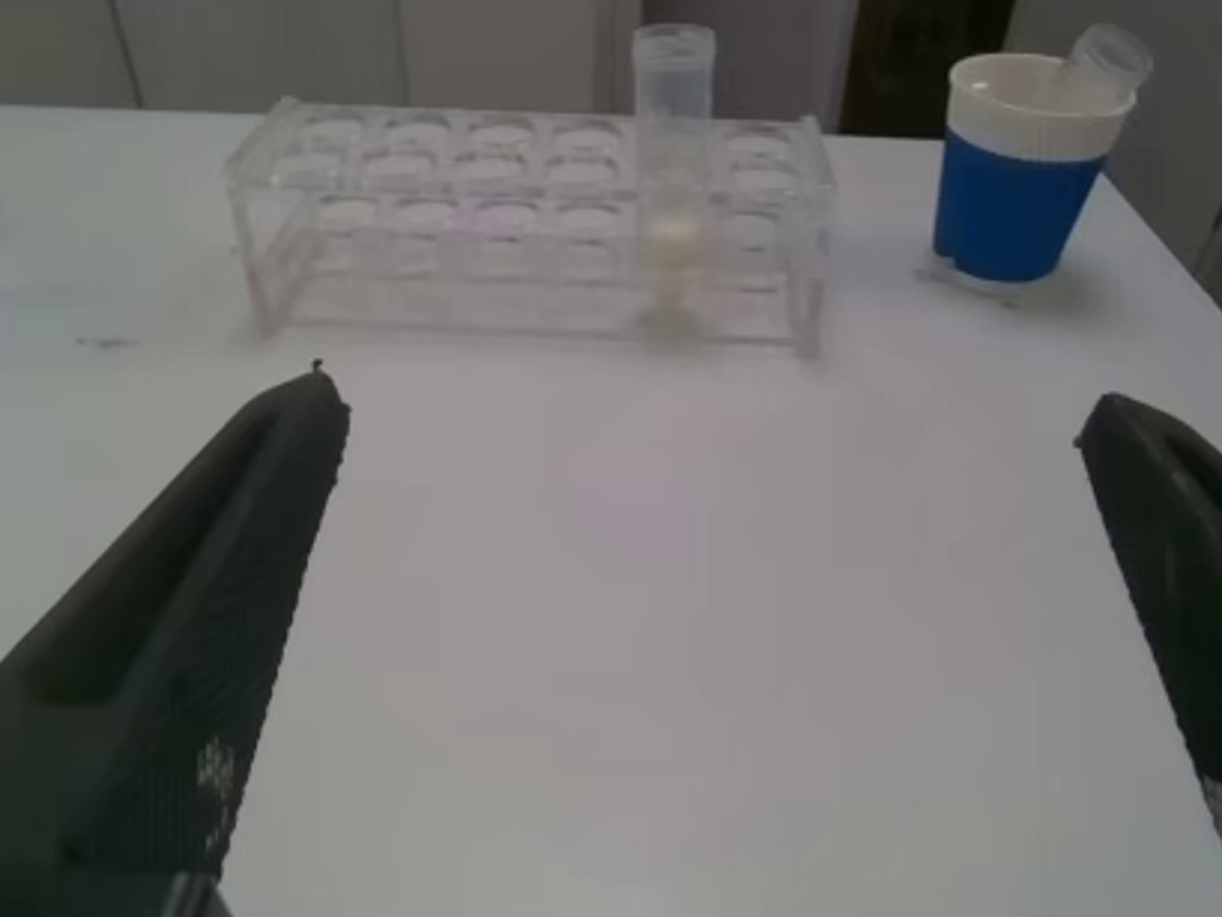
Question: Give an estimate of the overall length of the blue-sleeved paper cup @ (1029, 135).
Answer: 106 millimeters.

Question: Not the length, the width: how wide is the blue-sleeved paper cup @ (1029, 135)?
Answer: 67 millimeters.

